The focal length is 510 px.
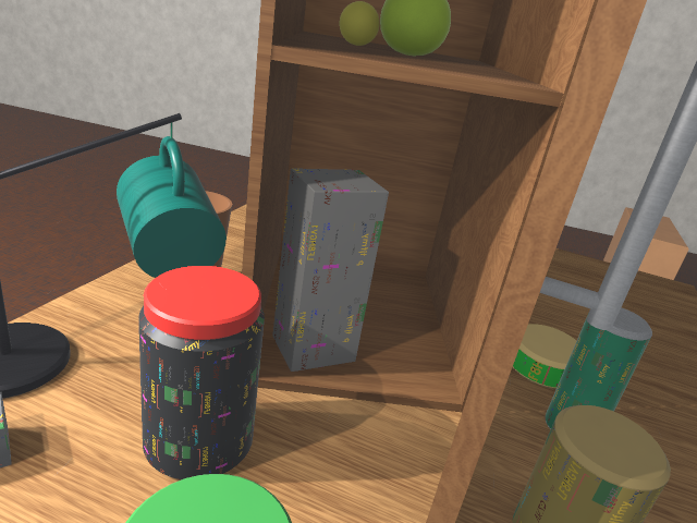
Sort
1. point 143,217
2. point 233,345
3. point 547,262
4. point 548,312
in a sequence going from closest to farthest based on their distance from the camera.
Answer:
point 547,262
point 233,345
point 143,217
point 548,312

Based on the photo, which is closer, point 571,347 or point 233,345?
point 233,345

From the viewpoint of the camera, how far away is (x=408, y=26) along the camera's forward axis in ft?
1.527

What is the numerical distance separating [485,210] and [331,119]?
0.807ft

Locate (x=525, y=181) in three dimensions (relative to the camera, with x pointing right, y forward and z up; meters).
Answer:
(0.148, 0.426, 0.067)

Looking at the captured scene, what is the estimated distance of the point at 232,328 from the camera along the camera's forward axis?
0.342 meters

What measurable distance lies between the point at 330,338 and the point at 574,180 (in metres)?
0.356

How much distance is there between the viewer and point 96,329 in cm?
54.0

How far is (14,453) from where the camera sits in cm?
39.1

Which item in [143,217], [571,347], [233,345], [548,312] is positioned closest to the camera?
[233,345]

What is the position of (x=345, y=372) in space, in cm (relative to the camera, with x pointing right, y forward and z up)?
(-0.3, 52.5, -11.4)

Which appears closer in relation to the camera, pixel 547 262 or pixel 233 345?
pixel 547 262

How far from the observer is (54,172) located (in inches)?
100.74

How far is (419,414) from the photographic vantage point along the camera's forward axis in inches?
19.68

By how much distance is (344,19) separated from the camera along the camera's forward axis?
1.613ft

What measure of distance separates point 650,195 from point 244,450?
13.37 inches

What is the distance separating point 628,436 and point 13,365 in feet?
1.649

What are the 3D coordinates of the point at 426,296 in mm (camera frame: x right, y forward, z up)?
(106, 697, -48)

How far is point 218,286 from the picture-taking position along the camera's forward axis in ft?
1.225

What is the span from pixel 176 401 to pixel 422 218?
450 mm

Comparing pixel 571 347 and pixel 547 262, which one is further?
pixel 571 347

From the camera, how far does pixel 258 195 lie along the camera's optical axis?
0.411 m

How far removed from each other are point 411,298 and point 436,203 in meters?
0.135
